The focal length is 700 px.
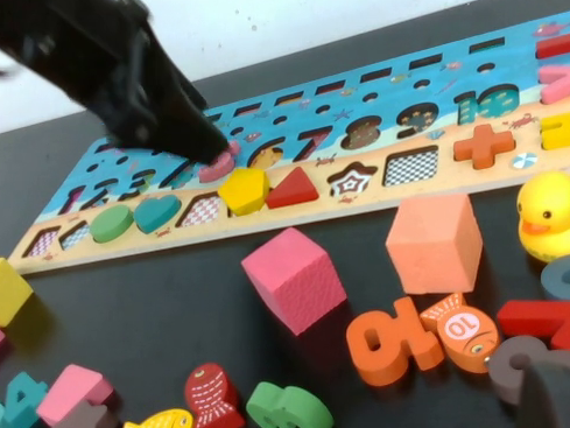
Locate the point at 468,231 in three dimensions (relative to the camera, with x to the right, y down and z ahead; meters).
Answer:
(0.077, 0.007, 0.298)

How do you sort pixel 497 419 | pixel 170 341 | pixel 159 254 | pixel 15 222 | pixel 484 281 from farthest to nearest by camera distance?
pixel 15 222 → pixel 159 254 → pixel 170 341 → pixel 484 281 → pixel 497 419

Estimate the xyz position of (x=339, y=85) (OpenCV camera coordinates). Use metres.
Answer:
(0.037, -0.087, 0.476)

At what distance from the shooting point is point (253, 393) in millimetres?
284

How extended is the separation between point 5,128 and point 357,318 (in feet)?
1.736

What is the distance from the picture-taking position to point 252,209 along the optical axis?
1.321 feet

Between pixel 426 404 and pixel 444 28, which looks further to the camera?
pixel 444 28

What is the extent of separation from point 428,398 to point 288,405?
0.176 feet

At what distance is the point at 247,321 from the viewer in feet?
1.125

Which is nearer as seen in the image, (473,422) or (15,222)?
(473,422)

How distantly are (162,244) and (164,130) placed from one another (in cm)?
7.4

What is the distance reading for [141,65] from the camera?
1.170 ft

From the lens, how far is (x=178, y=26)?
585 mm

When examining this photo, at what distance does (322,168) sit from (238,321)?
0.109 m

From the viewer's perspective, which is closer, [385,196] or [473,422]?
[473,422]

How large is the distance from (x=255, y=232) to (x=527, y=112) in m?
0.158

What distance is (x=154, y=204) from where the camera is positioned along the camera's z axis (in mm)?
441

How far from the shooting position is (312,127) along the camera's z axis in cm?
44.4

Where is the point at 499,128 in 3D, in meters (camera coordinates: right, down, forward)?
(0.111, -0.044, 0.367)

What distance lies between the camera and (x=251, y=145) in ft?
1.507

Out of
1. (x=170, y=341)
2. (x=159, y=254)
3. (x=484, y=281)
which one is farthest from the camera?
(x=159, y=254)

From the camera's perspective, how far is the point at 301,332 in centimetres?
32.2

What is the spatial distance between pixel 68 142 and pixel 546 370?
0.544m
